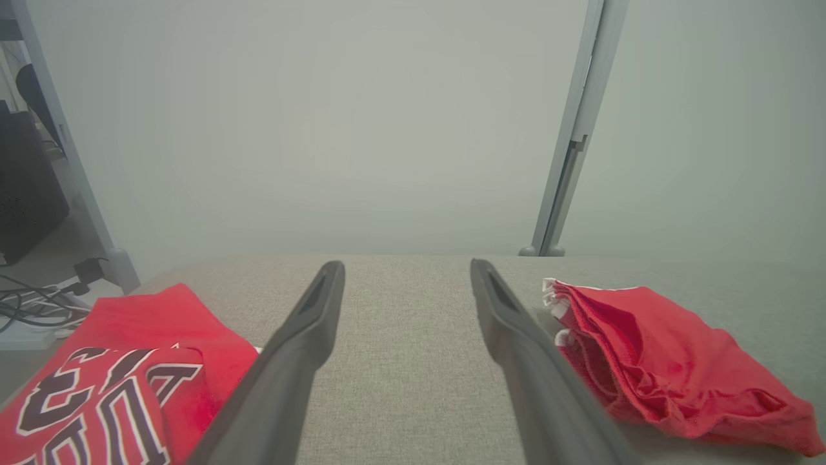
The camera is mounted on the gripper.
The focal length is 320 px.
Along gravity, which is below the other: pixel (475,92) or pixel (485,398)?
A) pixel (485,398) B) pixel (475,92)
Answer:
A) pixel (485,398)
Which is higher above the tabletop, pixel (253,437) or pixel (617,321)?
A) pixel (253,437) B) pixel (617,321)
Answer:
A) pixel (253,437)
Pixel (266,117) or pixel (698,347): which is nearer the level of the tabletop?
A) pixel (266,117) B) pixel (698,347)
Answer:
B) pixel (698,347)
